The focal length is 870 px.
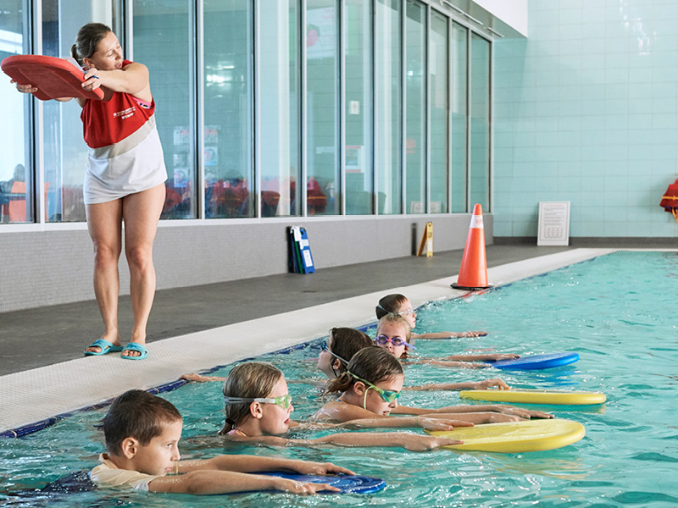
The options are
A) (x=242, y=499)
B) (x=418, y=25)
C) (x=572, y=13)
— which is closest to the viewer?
(x=242, y=499)

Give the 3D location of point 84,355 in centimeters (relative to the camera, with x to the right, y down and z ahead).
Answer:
(-129, 51, 435)

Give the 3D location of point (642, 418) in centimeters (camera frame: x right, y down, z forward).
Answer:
(116, 63, 336)

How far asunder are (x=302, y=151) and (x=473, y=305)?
4780mm

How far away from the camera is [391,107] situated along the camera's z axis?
13995 mm

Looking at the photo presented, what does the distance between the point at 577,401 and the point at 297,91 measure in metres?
8.20

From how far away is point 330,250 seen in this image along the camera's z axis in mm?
11604

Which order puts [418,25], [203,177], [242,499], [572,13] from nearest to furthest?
1. [242,499]
2. [203,177]
3. [418,25]
4. [572,13]

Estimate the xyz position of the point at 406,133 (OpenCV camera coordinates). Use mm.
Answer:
(1122, -2016, 14505)

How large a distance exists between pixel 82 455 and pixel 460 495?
1.18 meters

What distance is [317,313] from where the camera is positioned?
5.95 meters

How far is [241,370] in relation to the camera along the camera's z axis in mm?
2915

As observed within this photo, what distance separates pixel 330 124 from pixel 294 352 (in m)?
7.94

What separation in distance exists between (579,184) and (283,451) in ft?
52.5

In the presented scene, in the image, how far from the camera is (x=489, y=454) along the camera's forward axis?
9.27 feet

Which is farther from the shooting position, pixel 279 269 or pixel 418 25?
pixel 418 25

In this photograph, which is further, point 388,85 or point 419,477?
point 388,85

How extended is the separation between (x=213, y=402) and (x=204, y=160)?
591 cm

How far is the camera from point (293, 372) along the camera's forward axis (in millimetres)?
4147

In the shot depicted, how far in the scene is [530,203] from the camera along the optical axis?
18296 millimetres

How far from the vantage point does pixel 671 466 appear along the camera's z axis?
272 centimetres

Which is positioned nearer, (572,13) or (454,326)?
(454,326)

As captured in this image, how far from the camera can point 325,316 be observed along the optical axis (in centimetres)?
581
